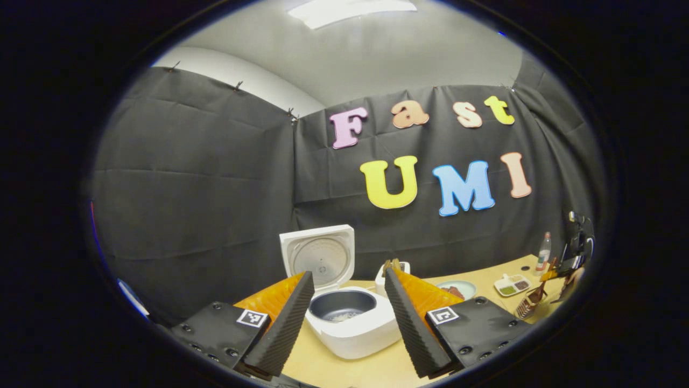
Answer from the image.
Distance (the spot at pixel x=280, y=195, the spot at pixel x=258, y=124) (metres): 0.65
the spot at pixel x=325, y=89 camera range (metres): 2.59
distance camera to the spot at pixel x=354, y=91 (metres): 2.57
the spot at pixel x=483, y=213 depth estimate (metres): 0.77
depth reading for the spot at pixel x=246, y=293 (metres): 0.75
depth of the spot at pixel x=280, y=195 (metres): 1.21
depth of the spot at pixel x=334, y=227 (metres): 0.58
